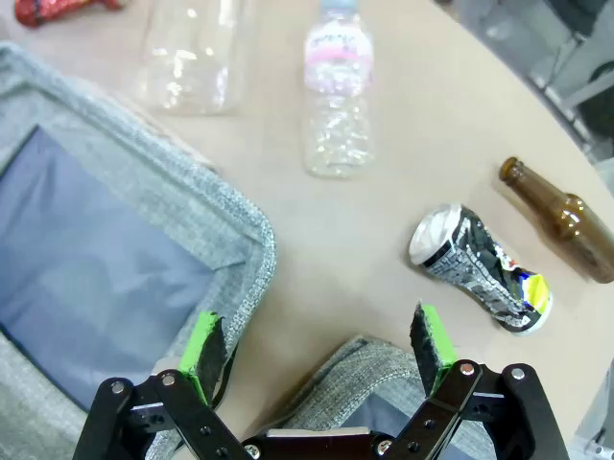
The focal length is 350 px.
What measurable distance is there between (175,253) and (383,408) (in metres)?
0.201

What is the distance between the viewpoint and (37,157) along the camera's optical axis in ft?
0.757

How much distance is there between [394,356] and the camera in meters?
0.220

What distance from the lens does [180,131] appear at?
0.855 ft

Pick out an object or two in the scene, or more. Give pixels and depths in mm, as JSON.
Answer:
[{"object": "black can", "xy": [484, 269], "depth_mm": 231}]

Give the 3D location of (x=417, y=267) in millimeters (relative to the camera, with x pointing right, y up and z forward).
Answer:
(91, -26, 278)

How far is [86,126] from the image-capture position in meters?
0.235

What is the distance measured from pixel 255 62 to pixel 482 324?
307 mm

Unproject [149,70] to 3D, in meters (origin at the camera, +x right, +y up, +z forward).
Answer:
(-0.139, 0.146, 0.261)

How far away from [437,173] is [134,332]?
0.282 meters

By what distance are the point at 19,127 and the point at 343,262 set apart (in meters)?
0.308

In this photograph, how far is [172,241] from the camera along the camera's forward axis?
245 mm

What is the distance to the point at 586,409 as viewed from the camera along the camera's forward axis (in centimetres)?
30.1

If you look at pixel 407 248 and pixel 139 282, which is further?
pixel 407 248

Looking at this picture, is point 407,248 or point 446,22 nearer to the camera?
point 407,248

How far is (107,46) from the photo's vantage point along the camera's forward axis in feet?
0.843

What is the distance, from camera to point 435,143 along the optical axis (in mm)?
293

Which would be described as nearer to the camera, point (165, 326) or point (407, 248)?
point (165, 326)
